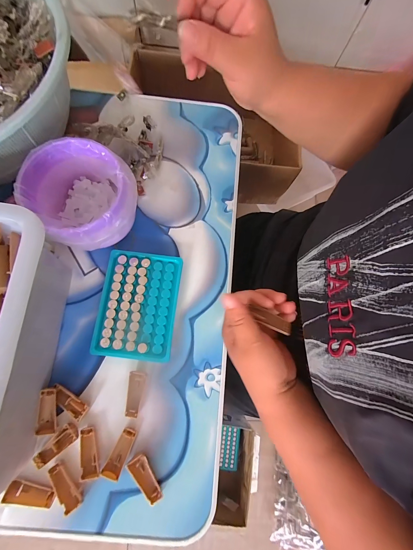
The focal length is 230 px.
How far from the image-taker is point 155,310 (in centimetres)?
29.7

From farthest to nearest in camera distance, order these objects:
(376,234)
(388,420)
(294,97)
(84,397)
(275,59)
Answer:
(84,397) → (294,97) → (275,59) → (376,234) → (388,420)

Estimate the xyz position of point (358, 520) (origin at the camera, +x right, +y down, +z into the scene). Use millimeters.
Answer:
(124, 200, 189)

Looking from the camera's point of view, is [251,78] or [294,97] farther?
[294,97]

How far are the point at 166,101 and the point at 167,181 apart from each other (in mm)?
150

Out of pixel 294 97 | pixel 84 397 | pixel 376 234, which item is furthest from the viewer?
pixel 84 397

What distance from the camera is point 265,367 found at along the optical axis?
0.22 m

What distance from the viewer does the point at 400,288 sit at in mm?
169

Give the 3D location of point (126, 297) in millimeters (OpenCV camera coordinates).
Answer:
(-101, 28, 292)

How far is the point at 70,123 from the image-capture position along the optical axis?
1.150 feet

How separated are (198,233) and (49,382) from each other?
0.856ft

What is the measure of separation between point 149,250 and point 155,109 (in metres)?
0.24

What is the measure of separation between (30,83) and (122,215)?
16.9 centimetres

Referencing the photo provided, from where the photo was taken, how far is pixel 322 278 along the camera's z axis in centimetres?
22.0

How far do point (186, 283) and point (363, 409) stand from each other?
0.22m

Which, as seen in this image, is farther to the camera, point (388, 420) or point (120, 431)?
point (120, 431)

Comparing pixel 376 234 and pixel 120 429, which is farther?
pixel 120 429

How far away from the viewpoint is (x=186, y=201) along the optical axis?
0.34m

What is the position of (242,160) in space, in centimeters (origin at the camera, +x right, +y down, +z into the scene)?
(9.8, -31.4, 63.5)

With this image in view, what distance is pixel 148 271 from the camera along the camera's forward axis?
306 mm

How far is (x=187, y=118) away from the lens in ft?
1.24

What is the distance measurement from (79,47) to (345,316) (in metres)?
1.18

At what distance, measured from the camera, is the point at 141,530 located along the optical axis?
0.819ft
